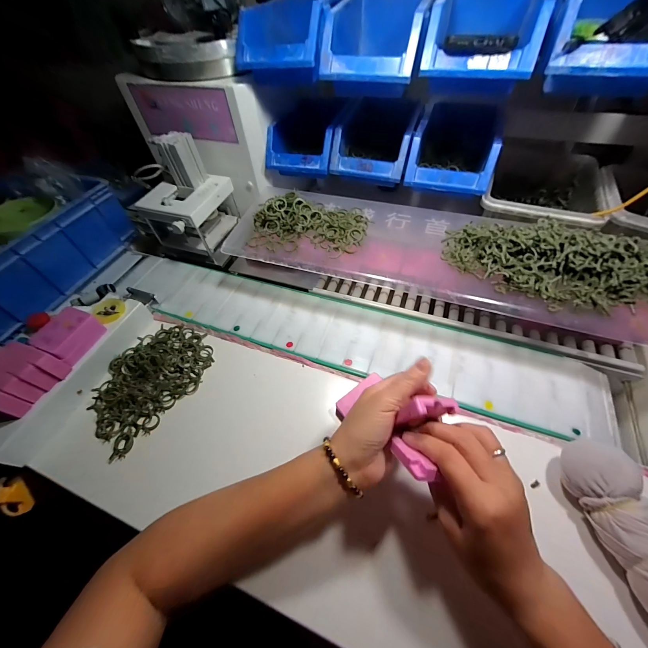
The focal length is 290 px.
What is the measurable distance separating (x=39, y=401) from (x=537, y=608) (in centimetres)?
54.7

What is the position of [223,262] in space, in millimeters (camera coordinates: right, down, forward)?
(-201, -124, 570)

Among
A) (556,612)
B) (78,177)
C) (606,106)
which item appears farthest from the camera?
(78,177)

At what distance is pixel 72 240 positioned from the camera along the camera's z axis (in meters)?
0.512

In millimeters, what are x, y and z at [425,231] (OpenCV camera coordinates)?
(151, -138, 428)

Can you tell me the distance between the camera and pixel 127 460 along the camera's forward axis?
0.357 metres

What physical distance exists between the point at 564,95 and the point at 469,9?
7.53 inches

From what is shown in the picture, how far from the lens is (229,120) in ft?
1.541

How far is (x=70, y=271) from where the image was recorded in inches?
20.58

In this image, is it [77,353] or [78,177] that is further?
[78,177]

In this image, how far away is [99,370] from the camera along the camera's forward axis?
418 millimetres

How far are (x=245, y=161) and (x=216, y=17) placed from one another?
0.179 m

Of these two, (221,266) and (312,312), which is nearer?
(312,312)

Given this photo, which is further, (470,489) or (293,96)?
(293,96)

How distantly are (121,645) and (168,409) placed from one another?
0.244 metres

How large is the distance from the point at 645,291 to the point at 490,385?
0.198 metres

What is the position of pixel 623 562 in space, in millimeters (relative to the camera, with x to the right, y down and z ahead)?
(277, 221, 264)

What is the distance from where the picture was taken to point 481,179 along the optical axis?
1.373 feet

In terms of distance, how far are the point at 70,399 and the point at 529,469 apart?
0.593m

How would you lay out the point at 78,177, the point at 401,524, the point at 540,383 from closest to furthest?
the point at 401,524
the point at 540,383
the point at 78,177

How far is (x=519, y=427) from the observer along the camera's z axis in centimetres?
35.4

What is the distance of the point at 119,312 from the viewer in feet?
1.436

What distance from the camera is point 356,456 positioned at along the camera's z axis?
0.248 metres
